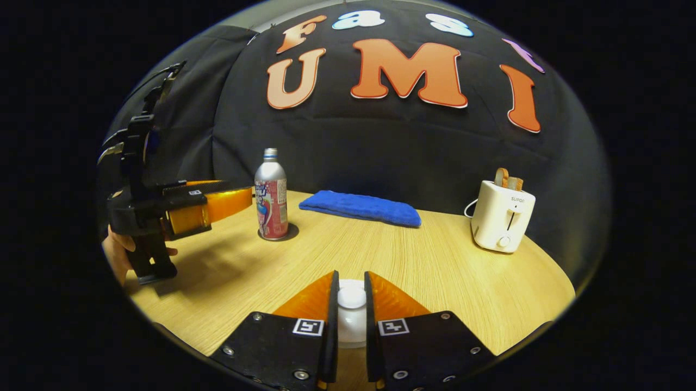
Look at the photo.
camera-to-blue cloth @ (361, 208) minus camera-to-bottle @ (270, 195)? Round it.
The blue cloth @ (361, 208) sits 8 in further back.

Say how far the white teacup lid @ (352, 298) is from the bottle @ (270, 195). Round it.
Looks like 10 in.

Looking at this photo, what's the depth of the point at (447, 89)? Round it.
Its depth is about 14 in.

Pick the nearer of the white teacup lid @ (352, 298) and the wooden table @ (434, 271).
The white teacup lid is nearer.

